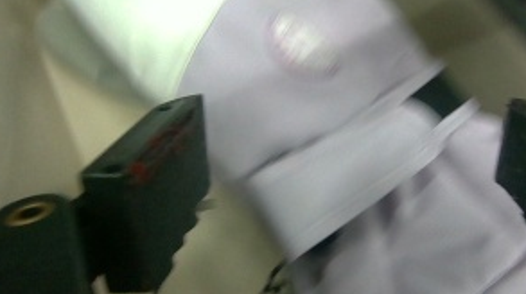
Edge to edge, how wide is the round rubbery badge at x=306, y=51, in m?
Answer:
About 0.028 metres
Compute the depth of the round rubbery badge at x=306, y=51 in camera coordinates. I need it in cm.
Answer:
About 14.1 centimetres
